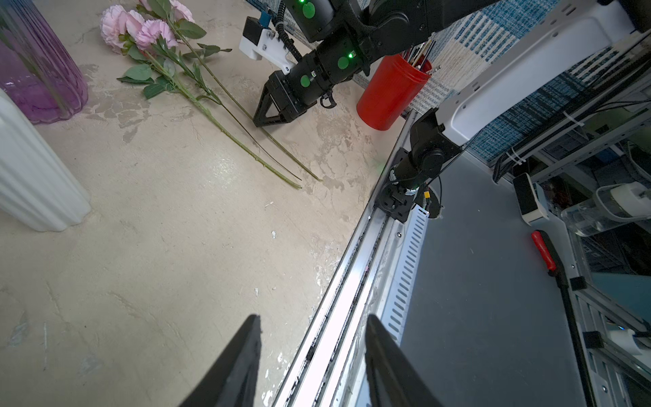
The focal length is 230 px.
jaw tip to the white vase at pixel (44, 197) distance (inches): 11.7
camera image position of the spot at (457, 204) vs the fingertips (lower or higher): higher
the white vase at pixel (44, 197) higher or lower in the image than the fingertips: higher
